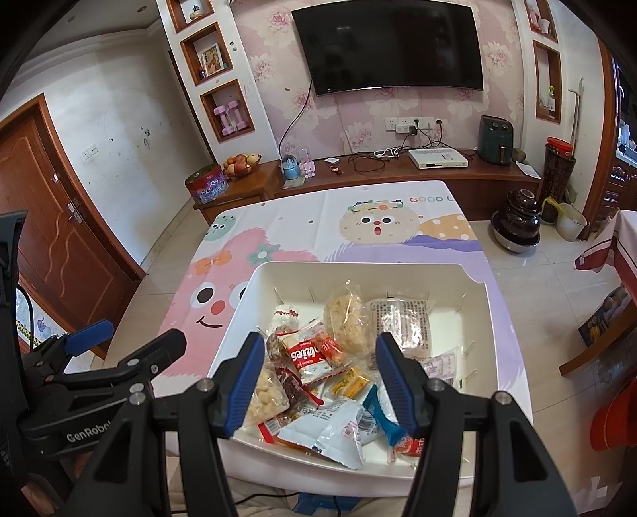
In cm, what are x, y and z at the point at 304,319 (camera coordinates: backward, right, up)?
(-37.7, -2.4, -7.2)

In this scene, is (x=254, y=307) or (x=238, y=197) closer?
(x=254, y=307)

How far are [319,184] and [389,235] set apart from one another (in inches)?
37.83

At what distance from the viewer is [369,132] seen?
138.2cm

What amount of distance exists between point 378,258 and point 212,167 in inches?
49.45

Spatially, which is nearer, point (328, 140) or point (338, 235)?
point (338, 235)

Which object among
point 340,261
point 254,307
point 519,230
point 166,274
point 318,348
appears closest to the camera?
point 318,348

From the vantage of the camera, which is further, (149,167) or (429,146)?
(149,167)

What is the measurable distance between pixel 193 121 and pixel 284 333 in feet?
10.992

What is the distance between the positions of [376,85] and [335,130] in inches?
16.82

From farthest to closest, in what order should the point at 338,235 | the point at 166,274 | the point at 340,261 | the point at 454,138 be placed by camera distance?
1. the point at 166,274
2. the point at 454,138
3. the point at 338,235
4. the point at 340,261

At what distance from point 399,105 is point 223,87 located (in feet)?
3.636

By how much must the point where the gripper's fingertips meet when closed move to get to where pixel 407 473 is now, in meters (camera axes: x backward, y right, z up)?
(-0.032, 0.082, -0.153)

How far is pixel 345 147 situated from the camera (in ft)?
4.886

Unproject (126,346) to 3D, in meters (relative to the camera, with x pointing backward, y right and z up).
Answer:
(-1.322, -1.425, -0.541)

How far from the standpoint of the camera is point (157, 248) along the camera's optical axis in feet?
6.719

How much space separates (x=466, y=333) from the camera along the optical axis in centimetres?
28.2

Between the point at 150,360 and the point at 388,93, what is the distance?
65.13 inches

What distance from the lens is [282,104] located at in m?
1.280

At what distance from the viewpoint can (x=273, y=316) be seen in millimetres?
389

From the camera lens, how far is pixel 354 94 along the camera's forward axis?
3.925 feet

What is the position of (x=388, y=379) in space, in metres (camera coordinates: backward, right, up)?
(-0.094, 0.029, -0.045)

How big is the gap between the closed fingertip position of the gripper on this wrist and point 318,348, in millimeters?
172

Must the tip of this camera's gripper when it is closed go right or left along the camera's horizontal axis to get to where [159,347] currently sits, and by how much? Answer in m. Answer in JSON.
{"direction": "left", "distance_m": 0.094}

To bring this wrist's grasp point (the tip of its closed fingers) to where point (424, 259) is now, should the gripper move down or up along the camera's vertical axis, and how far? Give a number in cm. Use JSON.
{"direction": "up", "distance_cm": 6.1}

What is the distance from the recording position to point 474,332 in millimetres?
255

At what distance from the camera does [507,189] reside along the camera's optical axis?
1.100 metres
